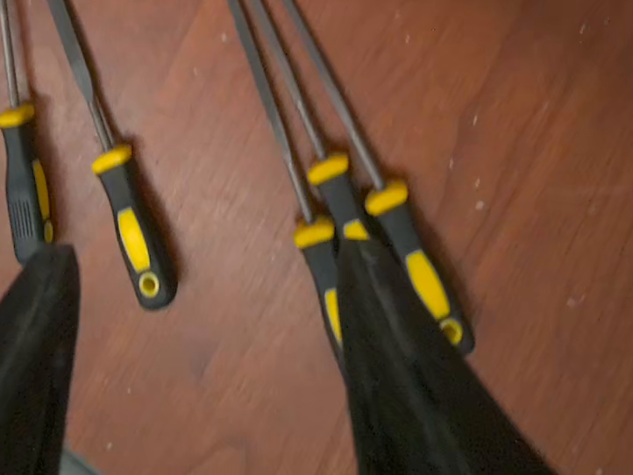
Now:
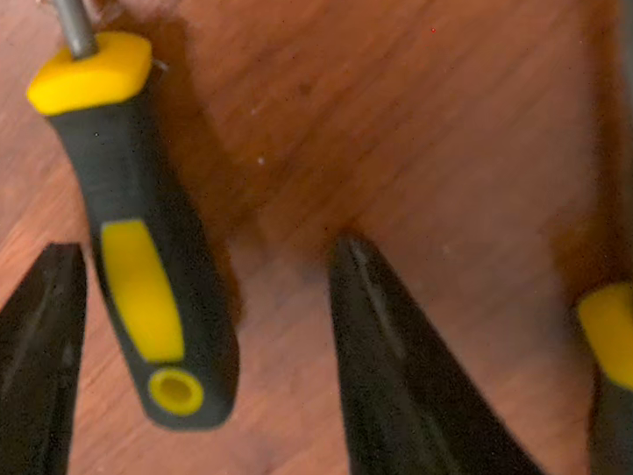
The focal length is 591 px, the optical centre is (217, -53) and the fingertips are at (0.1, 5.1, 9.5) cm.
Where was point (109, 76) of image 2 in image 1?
[117, 155]
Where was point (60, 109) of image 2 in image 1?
[101, 170]
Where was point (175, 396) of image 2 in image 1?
[149, 287]
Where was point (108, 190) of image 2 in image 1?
[118, 197]
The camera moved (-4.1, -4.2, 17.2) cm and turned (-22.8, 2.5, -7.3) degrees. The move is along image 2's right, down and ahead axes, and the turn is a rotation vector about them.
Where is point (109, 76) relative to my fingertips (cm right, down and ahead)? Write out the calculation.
Match in image 1: (117, 155)
Lens distortion: small, but non-square pixels can throw off triangulation
Depth by eye ≈ 7.8 cm
Right of the camera = (x - centre x) * depth / focal length = (109 - 217) * 7.8 / 591 = -1.4 cm
Down from the camera = (y - centre y) * depth / focal length = (76 - (-53)) * 7.8 / 591 = 1.7 cm
From the fingertips = (right, down, depth) - fingertips = (-1.4, 1.7, 7.8) - (0.1, 5.1, 9.5) = (-1.5, -3.4, -1.7) cm
Between the fingers? no
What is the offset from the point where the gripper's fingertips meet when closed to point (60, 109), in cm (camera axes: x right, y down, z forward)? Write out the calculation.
Match in image 1: (101, 170)
Lens distortion: small, but non-square pixels can throw off triangulation
Depth by eye ≈ 7.9 cm
Right of the camera ≈ -2.1 cm
Down from the camera ≈ 2.0 cm
From the fingertips = (right, down, depth) - fingertips = (-2.1, 2.0, 7.9) - (0.1, 5.1, 9.5) = (-2.2, -3.1, -1.6) cm
Between the fingers? no
